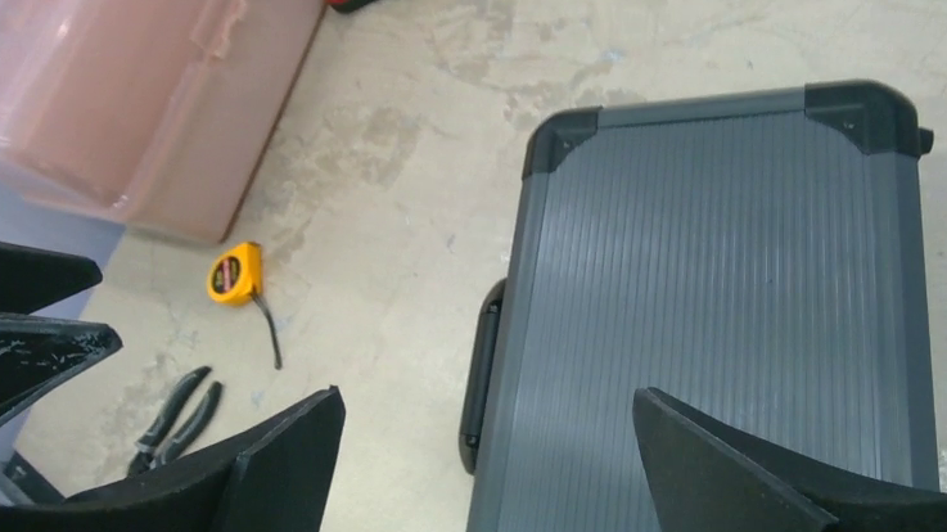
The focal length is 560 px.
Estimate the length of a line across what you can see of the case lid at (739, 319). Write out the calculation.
Physical span ≈ 26.7 cm
Edge pixels: (480, 324), (927, 317)
Span in the image = √((927 − 480)² + (324 − 317)²) = 447 px
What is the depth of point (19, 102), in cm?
44.1
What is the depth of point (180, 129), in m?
0.525
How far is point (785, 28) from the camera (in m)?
0.417
